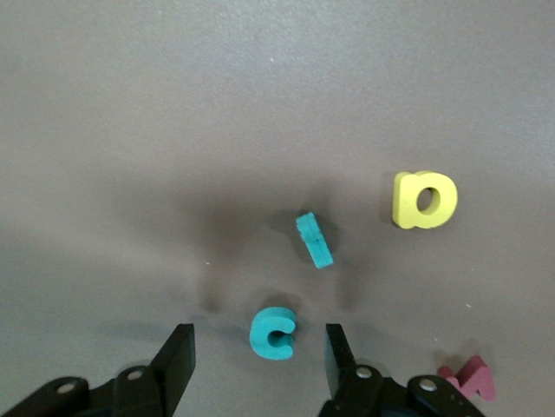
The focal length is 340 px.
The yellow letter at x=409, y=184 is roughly 2.6 cm across.
